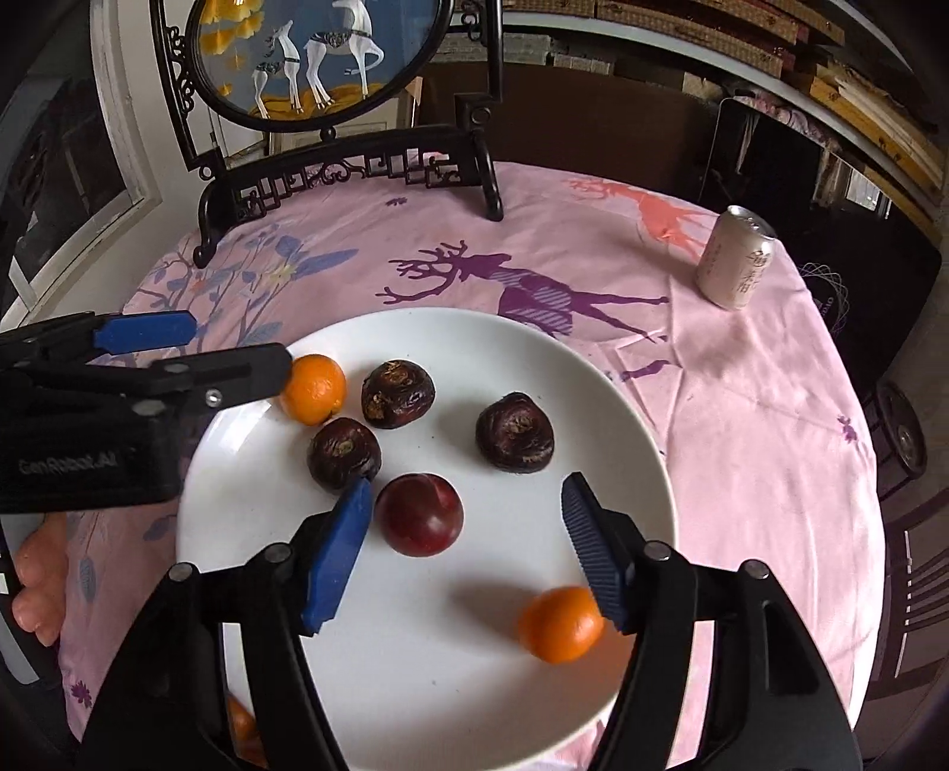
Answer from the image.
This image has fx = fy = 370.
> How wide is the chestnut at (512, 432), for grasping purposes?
0.038 metres
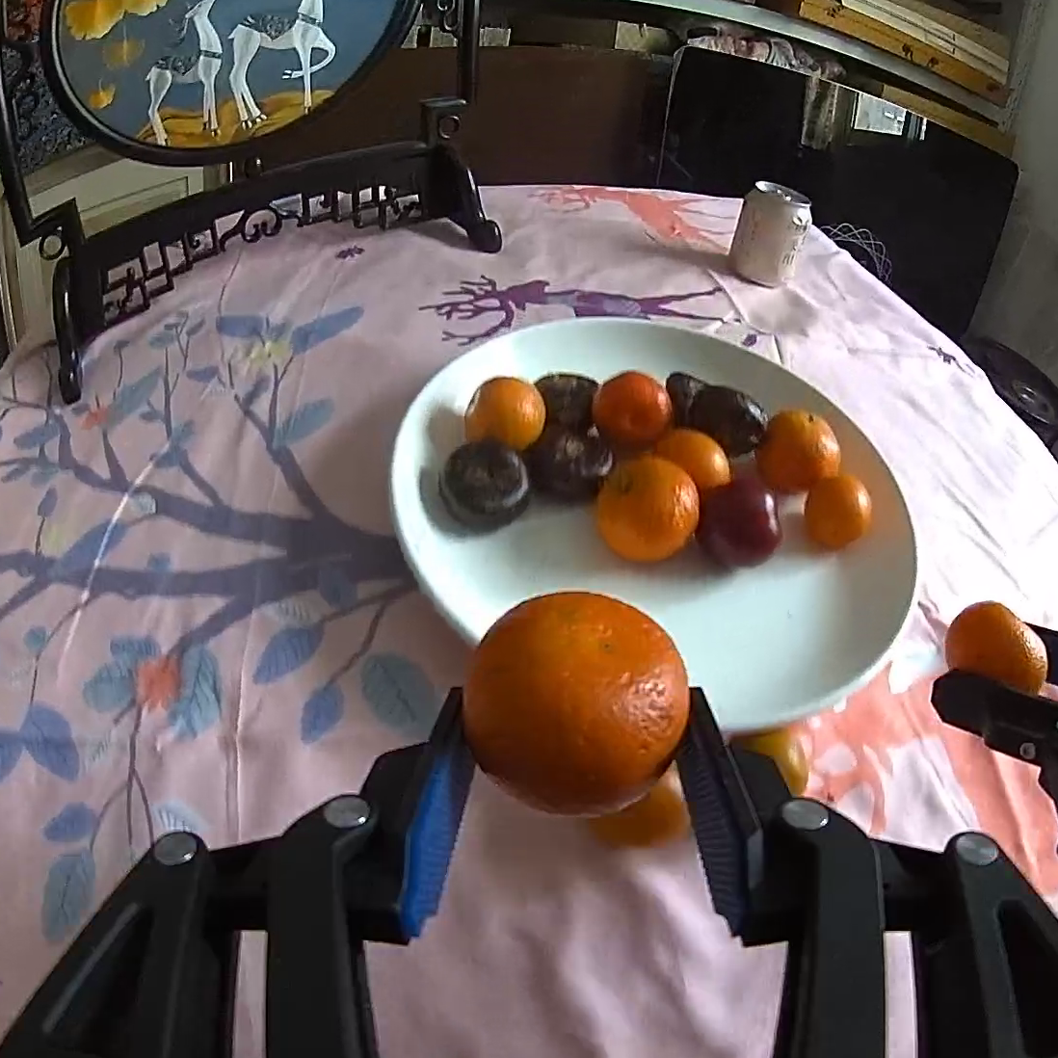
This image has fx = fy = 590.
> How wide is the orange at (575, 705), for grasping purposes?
0.040 metres
